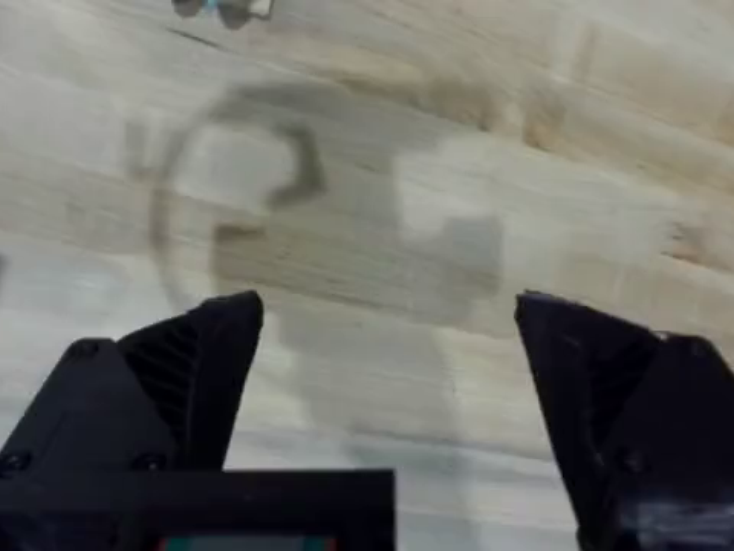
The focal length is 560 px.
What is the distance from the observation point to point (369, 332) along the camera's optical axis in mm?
383

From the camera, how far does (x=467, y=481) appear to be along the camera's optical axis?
422mm

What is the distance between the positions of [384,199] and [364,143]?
0.126ft

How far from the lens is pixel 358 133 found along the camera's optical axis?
354mm

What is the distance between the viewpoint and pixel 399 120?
35.7cm

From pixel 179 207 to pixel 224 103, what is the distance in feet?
0.22

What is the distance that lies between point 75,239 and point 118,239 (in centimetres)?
2.3

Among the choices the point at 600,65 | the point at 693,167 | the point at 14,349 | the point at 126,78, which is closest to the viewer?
the point at 126,78

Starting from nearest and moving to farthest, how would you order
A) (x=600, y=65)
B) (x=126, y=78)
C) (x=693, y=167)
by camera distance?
(x=126, y=78)
(x=600, y=65)
(x=693, y=167)

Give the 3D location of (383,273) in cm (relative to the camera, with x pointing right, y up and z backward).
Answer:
(1.1, 0.2, -37.7)

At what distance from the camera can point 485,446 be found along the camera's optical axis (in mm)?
419

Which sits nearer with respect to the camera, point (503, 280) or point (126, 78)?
point (126, 78)

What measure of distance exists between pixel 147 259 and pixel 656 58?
367 mm

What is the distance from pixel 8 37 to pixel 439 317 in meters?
0.30

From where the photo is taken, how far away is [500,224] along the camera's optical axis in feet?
1.26

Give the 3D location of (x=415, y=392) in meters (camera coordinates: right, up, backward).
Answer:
(0.034, -0.083, -0.399)

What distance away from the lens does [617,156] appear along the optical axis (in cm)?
39.1

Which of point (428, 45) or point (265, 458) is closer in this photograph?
point (428, 45)

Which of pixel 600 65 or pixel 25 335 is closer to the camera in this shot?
pixel 25 335

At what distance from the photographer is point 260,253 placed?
358mm

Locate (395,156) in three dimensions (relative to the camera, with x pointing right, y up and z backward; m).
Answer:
(0.018, 0.077, -0.361)

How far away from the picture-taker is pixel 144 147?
0.33m

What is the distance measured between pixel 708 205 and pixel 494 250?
175mm
